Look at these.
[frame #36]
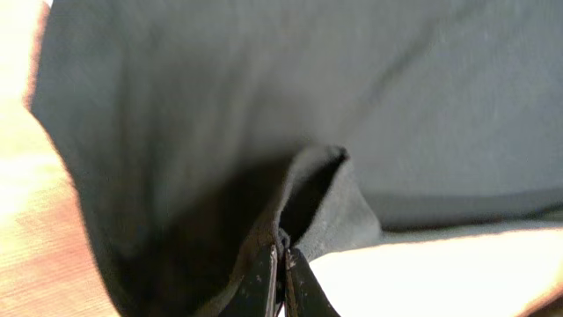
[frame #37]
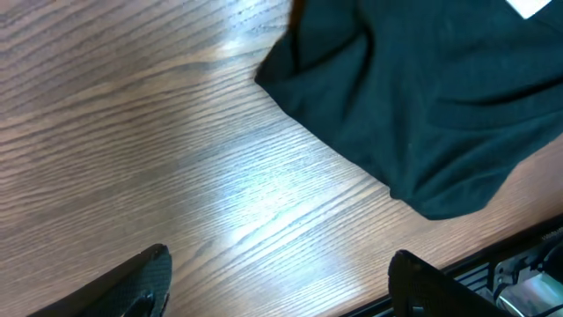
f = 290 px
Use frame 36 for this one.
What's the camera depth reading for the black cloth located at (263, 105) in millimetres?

240

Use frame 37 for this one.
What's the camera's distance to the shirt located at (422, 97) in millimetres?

263

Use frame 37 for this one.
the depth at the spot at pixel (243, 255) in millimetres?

297

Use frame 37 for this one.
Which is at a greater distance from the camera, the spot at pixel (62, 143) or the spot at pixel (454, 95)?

spot at pixel (454, 95)

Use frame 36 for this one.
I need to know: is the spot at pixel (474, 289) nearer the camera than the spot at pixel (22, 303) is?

No

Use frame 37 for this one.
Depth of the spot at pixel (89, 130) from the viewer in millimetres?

209

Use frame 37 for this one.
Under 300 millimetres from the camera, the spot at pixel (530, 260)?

No

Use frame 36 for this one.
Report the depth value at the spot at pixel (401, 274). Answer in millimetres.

316

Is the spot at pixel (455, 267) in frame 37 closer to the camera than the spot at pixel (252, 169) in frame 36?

No

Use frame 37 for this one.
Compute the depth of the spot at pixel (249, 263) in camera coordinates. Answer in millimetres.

303

